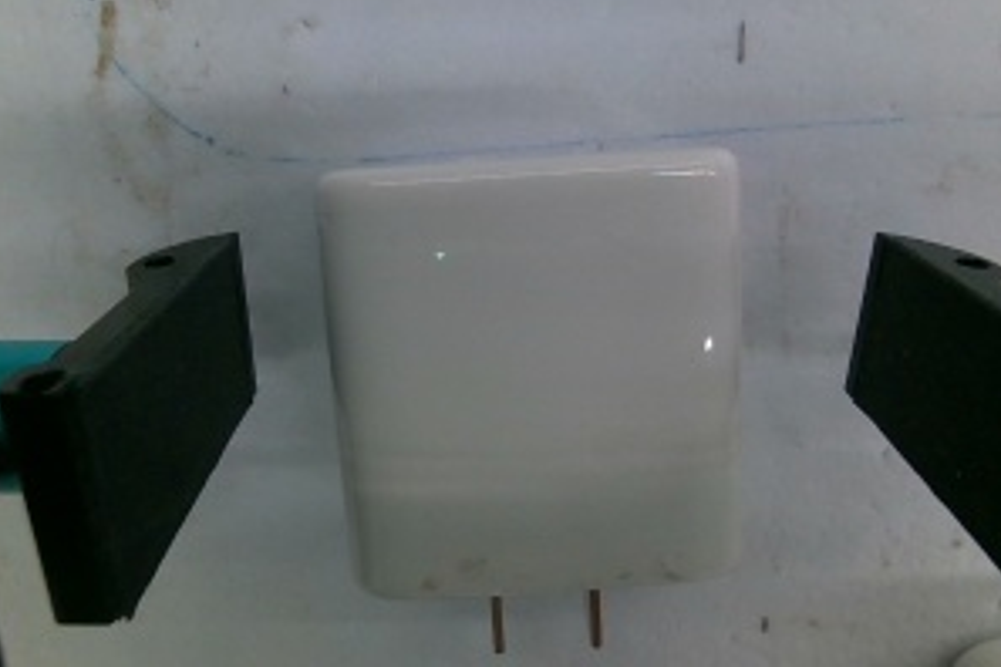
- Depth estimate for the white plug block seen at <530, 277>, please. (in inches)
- 3.0in
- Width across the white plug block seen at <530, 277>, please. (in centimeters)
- 4.3cm
